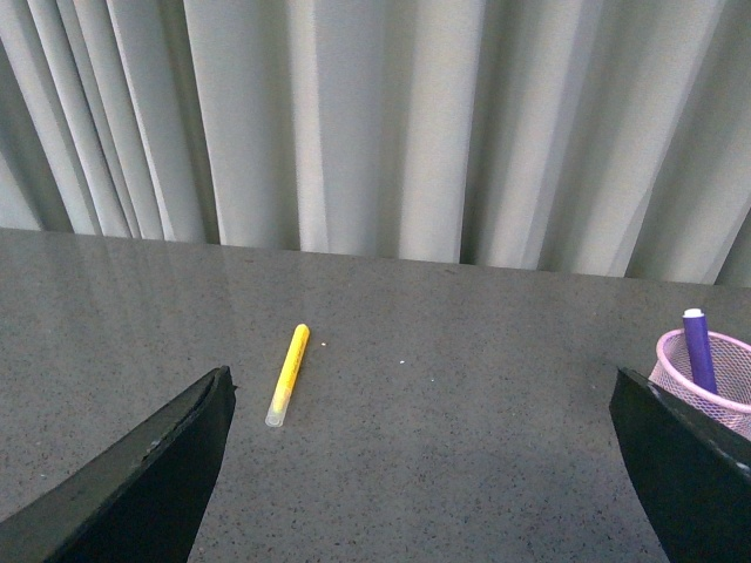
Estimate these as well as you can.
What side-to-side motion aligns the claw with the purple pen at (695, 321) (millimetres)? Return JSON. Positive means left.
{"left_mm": -248}
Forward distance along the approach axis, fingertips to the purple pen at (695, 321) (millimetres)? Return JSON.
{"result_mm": 231}
